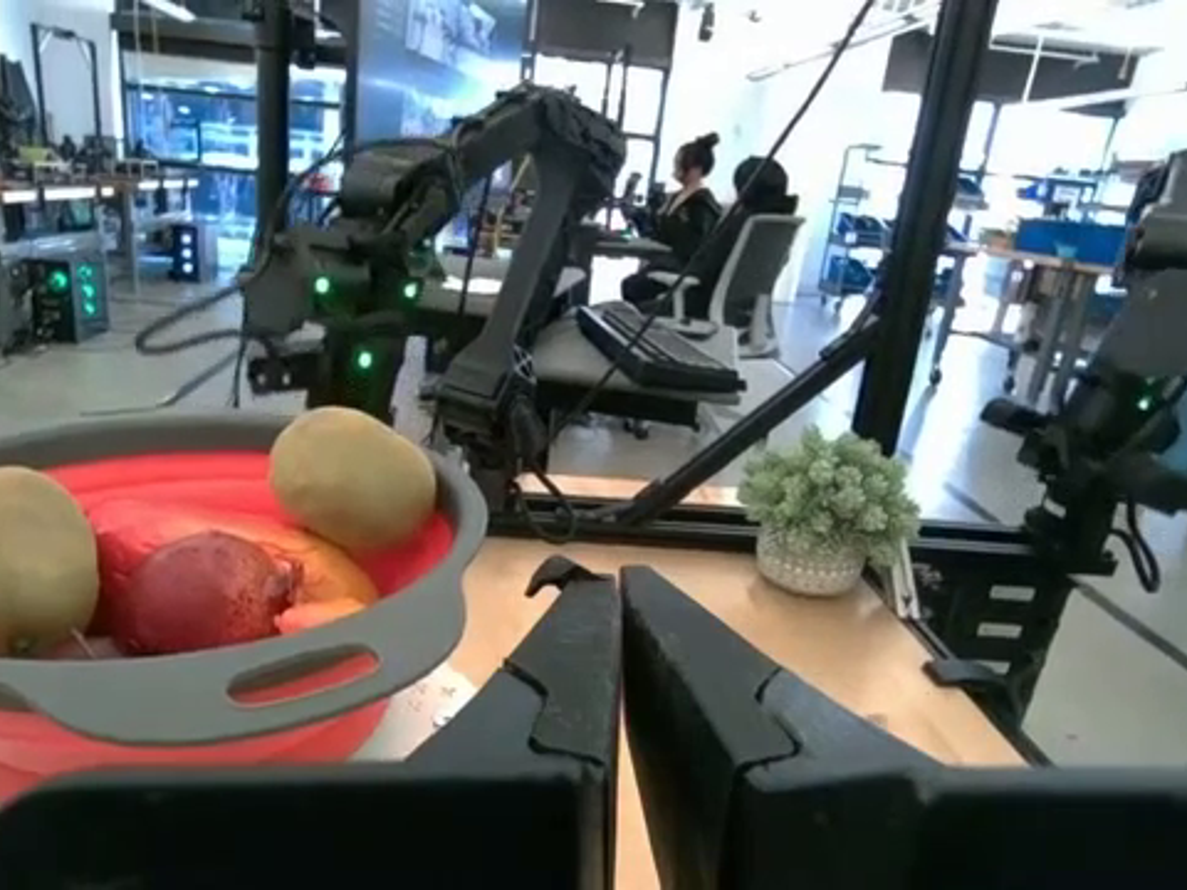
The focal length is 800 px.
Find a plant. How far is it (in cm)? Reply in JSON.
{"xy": [824, 495], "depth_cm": 65.3}
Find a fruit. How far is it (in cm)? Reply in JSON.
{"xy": [6, 545], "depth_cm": 23.6}
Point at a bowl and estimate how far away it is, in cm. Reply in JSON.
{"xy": [275, 700], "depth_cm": 17.9}
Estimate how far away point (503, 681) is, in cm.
7.2
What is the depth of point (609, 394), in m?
1.138
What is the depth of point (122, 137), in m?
5.162
